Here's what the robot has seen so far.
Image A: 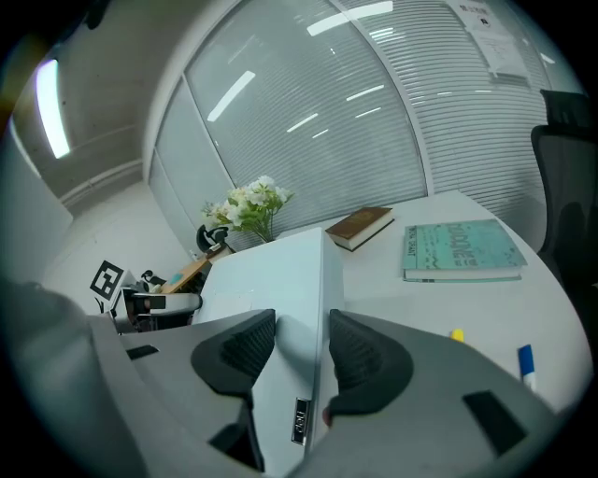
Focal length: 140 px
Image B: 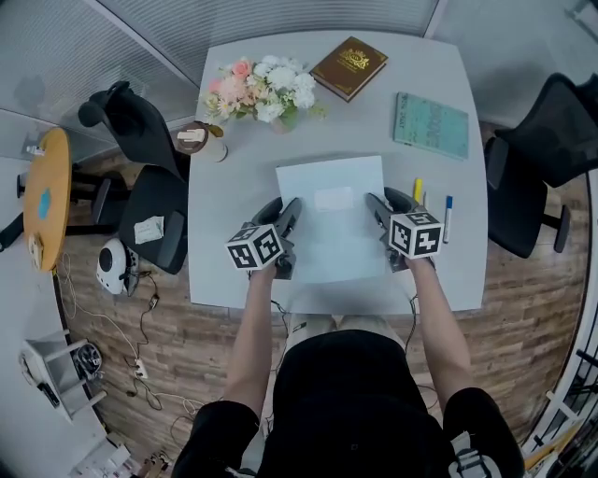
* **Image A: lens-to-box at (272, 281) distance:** 13.7 cm
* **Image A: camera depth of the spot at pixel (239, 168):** 87.2 cm
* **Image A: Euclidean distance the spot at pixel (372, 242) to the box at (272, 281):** 39.2 cm
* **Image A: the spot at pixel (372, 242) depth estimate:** 42.8 cm
